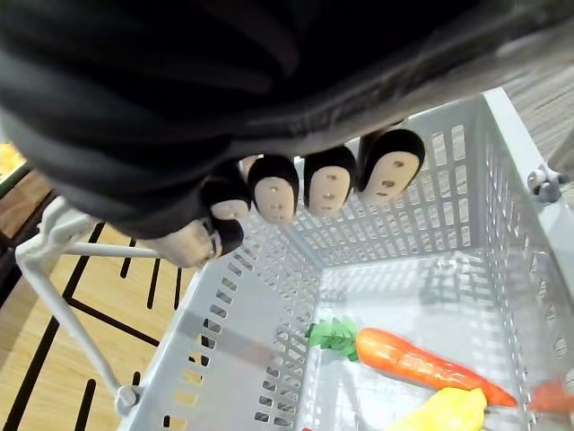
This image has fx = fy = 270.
Q1. The spot at pixel (261, 20) or the carrot at pixel (421, 360): which one is nearer the camera? Reply in plain English.
A1. That's the spot at pixel (261, 20).

Q2. Order the spot at pixel (492, 161) and the spot at pixel (432, 235) by distance to the camera: which is closest? Reply in plain English.
A2. Pretty sure it's the spot at pixel (492, 161).

Q3. Depth estimate for the spot at pixel (251, 414), please. No need to be exact. Reply in plain English.
A3. Approximately 25 centimetres.

Q4. Estimate depth: the spot at pixel (549, 417). No need to be exact. Reply in plain English.
A4. I'd estimate 14 centimetres.

Q5. Which one's nearer, the spot at pixel (522, 305) or the spot at pixel (247, 137)? Reply in plain English.
A5. The spot at pixel (247, 137) is closer to the camera.

Q6. How far off is the carrot at pixel (421, 360) from the spot at pixel (251, 414)? No need to be exact. Reply in plain English.
A6. approx 17 centimetres

Q7. Between the spot at pixel (549, 417) and the spot at pixel (261, 20), how far is it? No need to be exact. Reply in plain English.
A7. Roughly 22 centimetres in a straight line.

